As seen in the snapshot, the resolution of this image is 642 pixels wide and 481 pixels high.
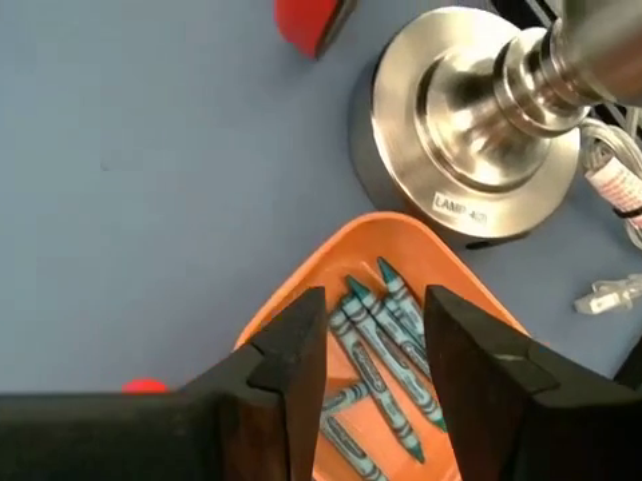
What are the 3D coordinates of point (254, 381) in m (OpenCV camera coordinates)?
(-0.009, 0.020, 0.063)

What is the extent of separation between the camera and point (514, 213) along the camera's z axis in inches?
8.61

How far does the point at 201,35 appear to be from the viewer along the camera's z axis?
227 mm

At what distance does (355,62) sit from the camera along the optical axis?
0.808ft

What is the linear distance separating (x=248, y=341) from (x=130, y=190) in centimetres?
15.8

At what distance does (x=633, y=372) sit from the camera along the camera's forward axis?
0.256 metres

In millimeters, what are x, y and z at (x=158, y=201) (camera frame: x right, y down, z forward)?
(-77, -19, 210)

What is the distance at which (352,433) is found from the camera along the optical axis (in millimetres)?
214

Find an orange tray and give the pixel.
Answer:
(344, 257)

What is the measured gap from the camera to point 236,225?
0.712 ft

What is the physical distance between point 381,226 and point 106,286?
12.6 cm

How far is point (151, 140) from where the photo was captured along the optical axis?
213 millimetres

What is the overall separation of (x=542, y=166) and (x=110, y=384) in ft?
0.769

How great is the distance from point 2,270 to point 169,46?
0.428 feet

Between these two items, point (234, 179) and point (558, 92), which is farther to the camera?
point (234, 179)

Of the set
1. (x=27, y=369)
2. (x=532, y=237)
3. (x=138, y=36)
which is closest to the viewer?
(x=27, y=369)

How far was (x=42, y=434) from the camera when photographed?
0.036 m

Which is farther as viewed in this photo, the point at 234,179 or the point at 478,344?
the point at 234,179
